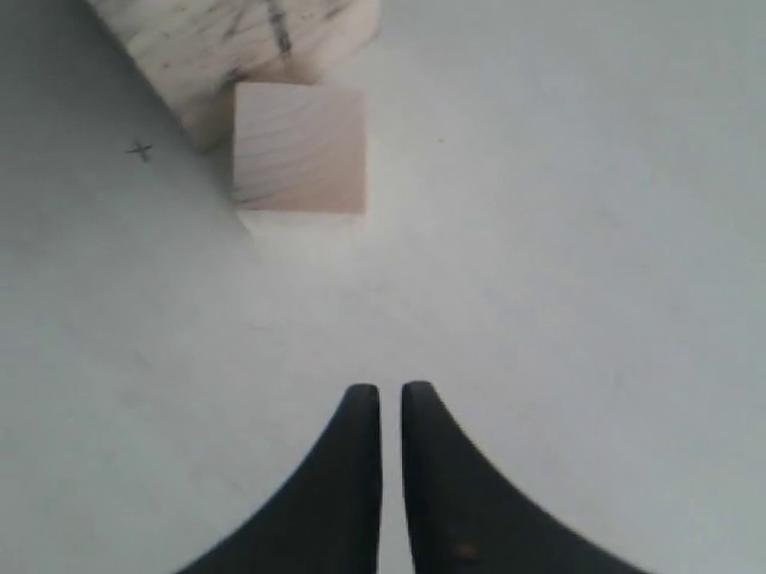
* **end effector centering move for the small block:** left: 2.4cm and up: 4.5cm
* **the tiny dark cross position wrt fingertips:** left: 8.4cm, up: 3.8cm and forward: 10.9cm
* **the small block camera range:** 17.2cm
